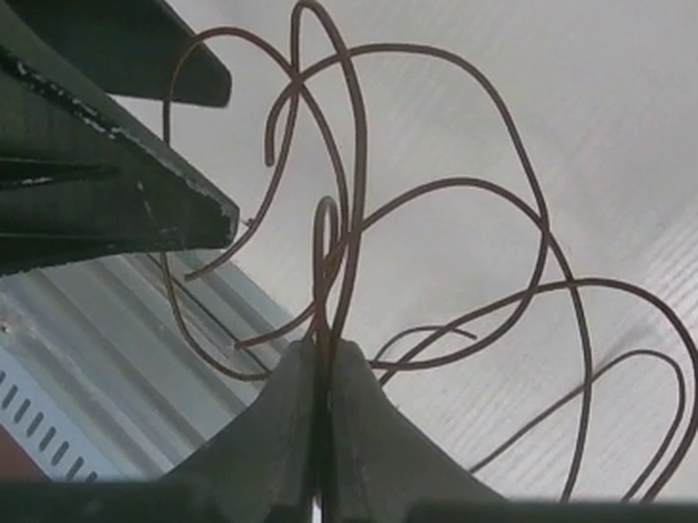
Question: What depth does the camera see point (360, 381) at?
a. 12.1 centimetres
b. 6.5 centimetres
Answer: a.

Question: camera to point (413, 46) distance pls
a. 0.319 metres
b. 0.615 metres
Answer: a.

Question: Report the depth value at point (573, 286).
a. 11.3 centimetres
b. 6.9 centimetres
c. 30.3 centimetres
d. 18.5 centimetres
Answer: c.

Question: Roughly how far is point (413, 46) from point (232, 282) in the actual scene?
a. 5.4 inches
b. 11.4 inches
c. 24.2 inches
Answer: a.

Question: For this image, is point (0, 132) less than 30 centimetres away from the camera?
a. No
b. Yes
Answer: b.

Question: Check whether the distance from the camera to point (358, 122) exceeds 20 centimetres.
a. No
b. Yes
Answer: b.

